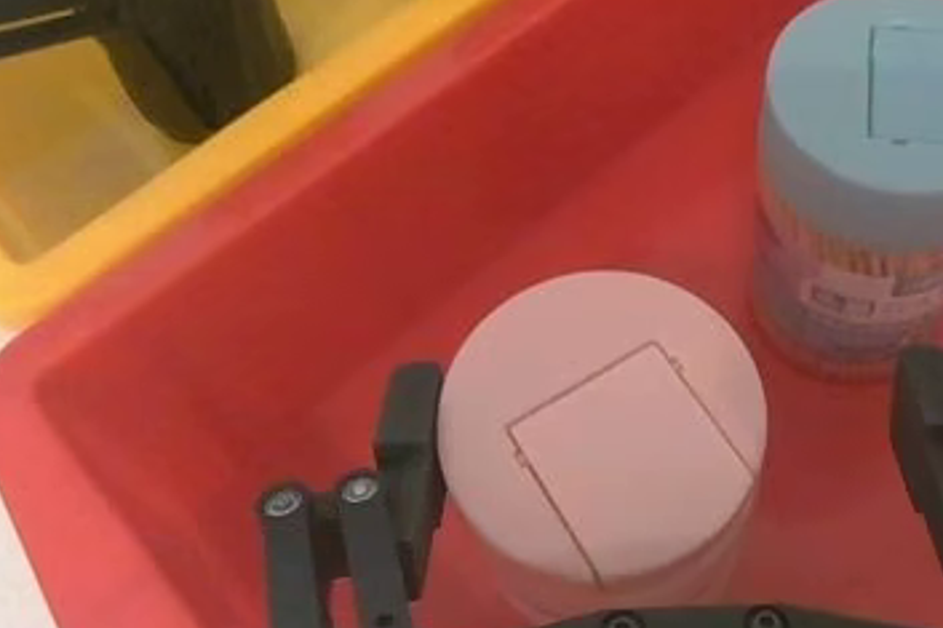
Let's figure out how wide the pink-lidded jar at (605, 428) is. [metres] Just the number. Answer: 0.050
the blue-lidded jar at (890, 124) vs the pink-lidded jar at (605, 428), which is further away Answer: blue-lidded jar
